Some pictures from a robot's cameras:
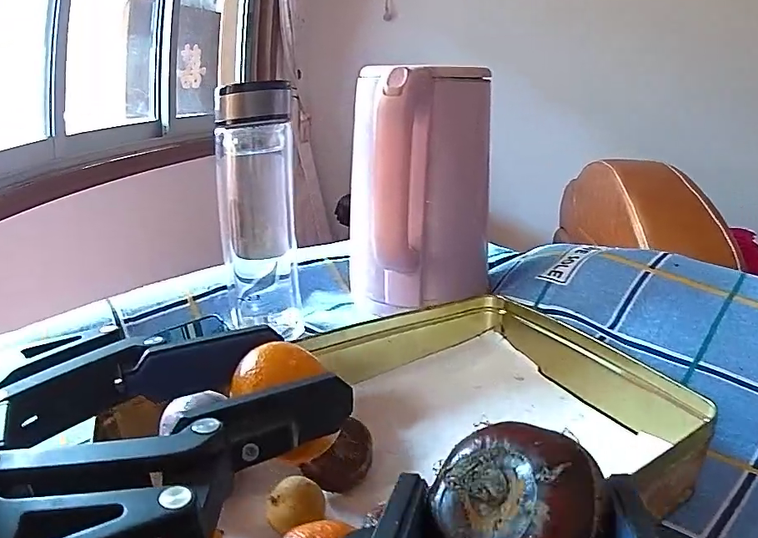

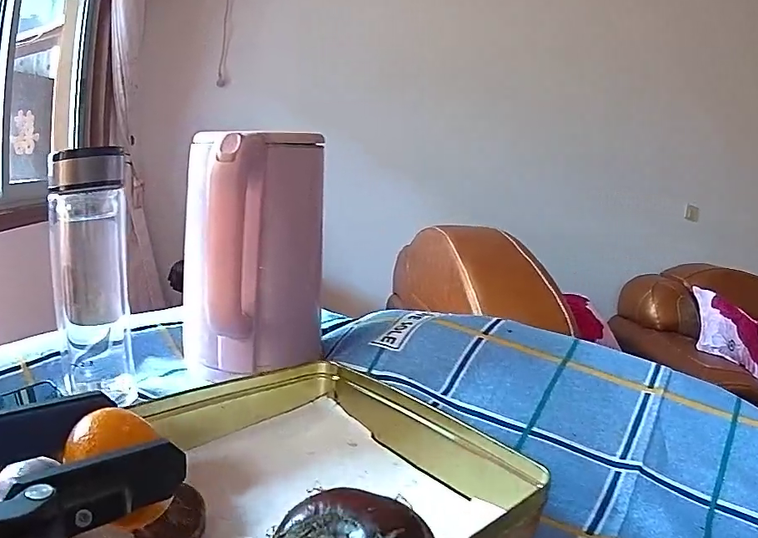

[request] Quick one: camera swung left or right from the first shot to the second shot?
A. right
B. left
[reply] A
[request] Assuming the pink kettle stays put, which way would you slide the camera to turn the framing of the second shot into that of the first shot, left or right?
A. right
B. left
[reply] B
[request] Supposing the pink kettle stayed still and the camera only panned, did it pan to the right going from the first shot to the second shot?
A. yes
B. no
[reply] A
